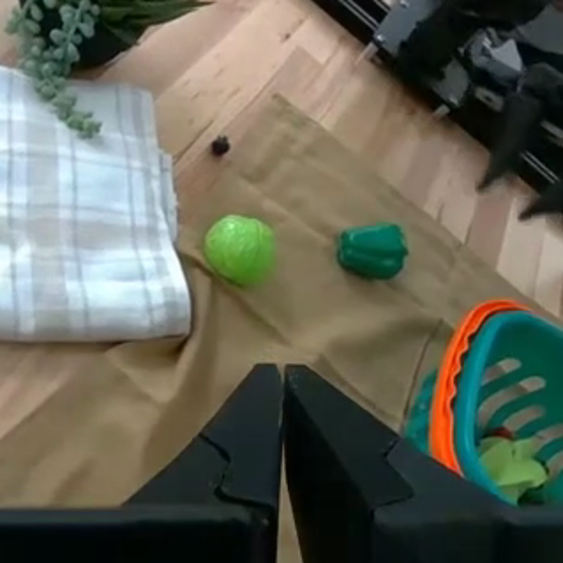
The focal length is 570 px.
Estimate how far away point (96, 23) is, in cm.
39.5
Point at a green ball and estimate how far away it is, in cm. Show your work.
Location: (240, 237)
Edges: (205, 250), (274, 250)
Size in the image = 274 − 205 = 69 px
Actual size ≈ 4.8 cm
Depth = focal length × actual size ÷ size in the image = 570 × 4.8 ÷ 69 = 39.7 cm
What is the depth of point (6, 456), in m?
0.304
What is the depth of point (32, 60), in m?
0.399
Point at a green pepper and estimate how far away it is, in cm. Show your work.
Location: (369, 244)
Edges: (337, 251), (406, 251)
Size in the image = 406 − 337 = 69 px
Actual size ≈ 5.5 cm
Depth = focal length × actual size ÷ size in the image = 570 × 5.5 ÷ 69 = 45.4 cm
